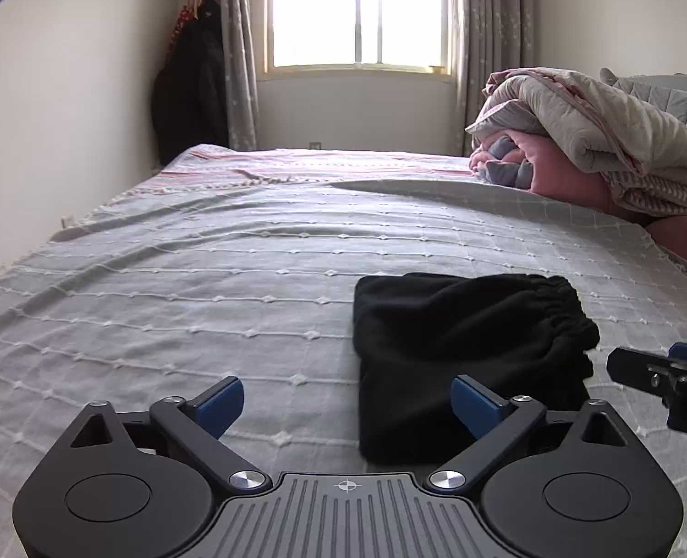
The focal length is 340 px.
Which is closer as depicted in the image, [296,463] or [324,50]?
[296,463]

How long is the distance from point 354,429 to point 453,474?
22.5 cm

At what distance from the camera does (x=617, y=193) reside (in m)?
0.70

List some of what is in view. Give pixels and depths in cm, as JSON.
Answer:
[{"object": "bedspread", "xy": [211, 278], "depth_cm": 48.5}, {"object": "pants", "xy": [467, 347], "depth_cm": 28.4}]

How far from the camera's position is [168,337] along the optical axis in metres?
0.37

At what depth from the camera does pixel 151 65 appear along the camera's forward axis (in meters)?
1.63

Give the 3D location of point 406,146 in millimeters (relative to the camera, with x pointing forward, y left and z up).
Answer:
(2301, -441, 948)

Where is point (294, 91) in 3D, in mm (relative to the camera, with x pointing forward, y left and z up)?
(2152, 349, 1318)

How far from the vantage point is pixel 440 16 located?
1954 millimetres

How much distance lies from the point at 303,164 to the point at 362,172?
254mm

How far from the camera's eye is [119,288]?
0.46 meters

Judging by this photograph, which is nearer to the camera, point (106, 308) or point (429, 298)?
point (429, 298)

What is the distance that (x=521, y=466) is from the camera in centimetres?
5.7

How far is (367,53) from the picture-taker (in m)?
2.15

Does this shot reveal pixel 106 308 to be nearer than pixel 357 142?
Yes

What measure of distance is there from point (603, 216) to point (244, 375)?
3.005 ft

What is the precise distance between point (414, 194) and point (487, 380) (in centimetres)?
69.5

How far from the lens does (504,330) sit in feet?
0.93
